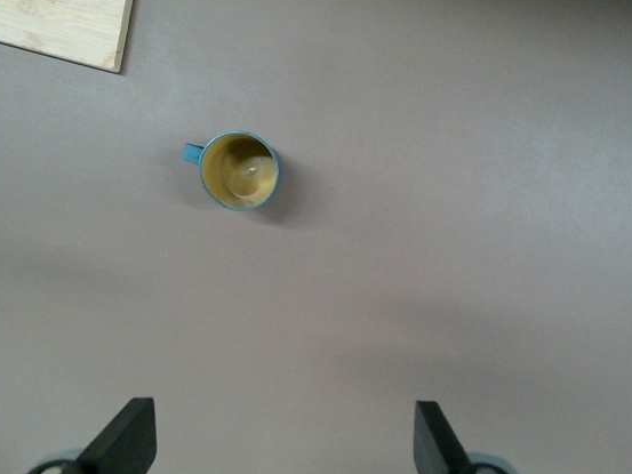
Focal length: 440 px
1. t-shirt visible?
No.
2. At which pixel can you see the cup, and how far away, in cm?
x=240, y=173, 55.7 centimeters
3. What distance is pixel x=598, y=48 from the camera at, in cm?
53.2 centimeters.
